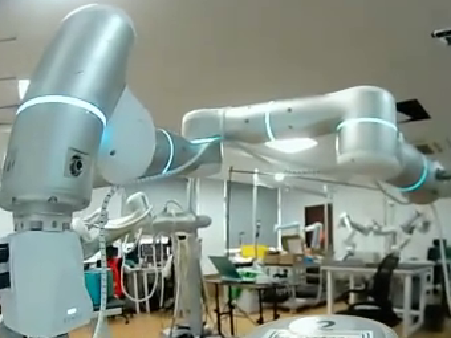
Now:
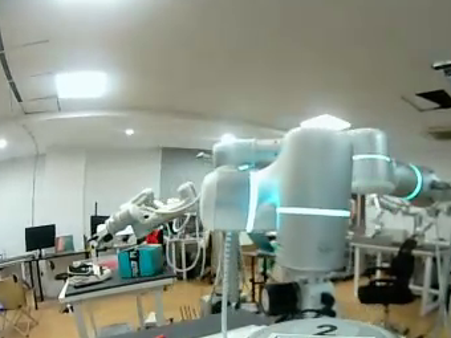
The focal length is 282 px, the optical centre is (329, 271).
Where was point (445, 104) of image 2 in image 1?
[416, 115]
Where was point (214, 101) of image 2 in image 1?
[176, 117]
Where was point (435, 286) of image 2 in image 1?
[416, 307]
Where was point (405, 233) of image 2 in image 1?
[376, 255]
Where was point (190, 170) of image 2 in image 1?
[151, 194]
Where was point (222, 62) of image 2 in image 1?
[185, 72]
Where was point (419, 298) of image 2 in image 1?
[401, 321]
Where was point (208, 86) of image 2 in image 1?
[171, 100]
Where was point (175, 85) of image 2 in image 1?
[137, 98]
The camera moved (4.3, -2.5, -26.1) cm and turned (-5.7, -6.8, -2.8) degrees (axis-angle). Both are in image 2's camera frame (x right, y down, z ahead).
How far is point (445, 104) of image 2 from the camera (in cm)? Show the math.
Match in image 1: (416, 115)
Lens distortion: too large to triangulate
Estimated depth ≈ 286.0 cm
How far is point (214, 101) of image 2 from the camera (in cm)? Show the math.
Match in image 1: (176, 117)
Lens distortion: too large to triangulate
Estimated depth ≈ 293.8 cm
